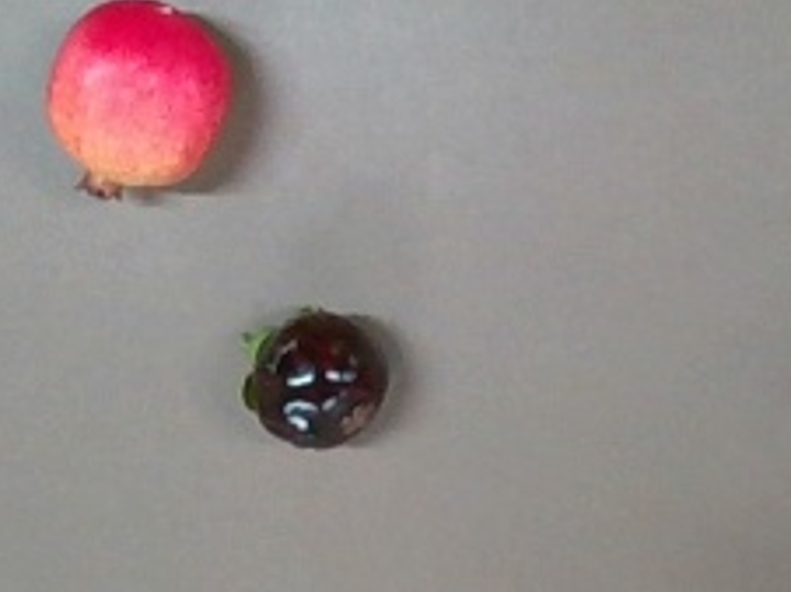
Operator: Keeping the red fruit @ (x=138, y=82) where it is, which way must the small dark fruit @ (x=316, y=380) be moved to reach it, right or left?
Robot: left
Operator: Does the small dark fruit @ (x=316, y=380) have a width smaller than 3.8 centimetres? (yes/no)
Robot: no
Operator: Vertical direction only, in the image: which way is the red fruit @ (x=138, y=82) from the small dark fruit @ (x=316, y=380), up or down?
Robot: up
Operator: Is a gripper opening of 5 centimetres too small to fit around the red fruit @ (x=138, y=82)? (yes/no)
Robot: yes
